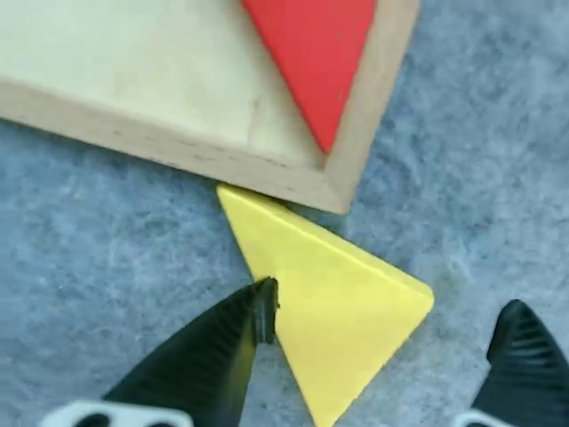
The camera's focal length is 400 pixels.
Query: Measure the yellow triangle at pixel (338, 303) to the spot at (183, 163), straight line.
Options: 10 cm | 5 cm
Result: 5 cm
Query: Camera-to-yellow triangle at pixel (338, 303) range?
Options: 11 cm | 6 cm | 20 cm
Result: 11 cm
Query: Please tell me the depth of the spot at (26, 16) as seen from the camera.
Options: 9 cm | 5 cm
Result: 9 cm
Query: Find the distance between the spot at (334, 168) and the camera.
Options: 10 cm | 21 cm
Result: 10 cm
